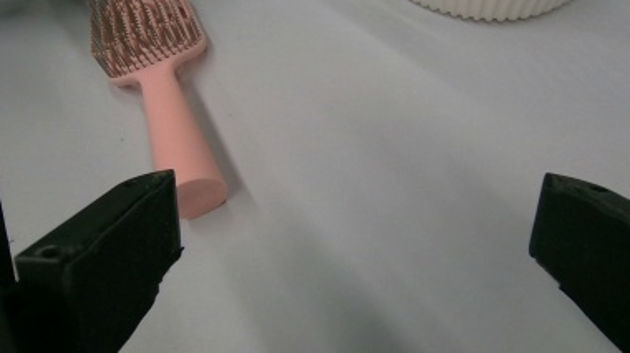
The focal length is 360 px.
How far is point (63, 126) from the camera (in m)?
0.231
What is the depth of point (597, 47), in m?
0.204
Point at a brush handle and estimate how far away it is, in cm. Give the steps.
Pixel: (183, 154)
Opposite edges: (152, 150), (199, 130)
Span in the image = sqrt((199 - 152)**2 + (150 - 130)**2) = 51 px
Real span ~ 2.4 cm
Distance = focal length * real span / span in the image = 360 * 2.4 / 51 = 16.9 cm
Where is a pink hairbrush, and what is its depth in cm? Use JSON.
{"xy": [148, 37], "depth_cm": 25.1}
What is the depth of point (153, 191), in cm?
6.9
